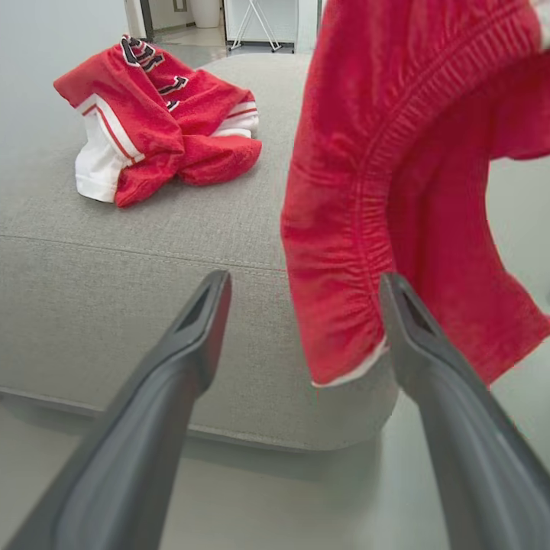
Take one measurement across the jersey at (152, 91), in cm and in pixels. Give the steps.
Real span: about 12.6 cm
Opposite edges: (139, 40), (174, 178)
Apparent span = sqrt((174 - 139)^2 + (178 - 40)^2) = 142 px
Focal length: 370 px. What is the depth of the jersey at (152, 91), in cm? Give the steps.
Depth = focal length * real span / apparent span = 370 * 12.6 / 142 = 32.8 cm
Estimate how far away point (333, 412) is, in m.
0.358
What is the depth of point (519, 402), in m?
0.564
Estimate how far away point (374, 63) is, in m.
0.142
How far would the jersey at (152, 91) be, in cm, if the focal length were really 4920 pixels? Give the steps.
Depth = focal length * real span / apparent span = 4920 * 12.6 / 142 = 436.6 cm
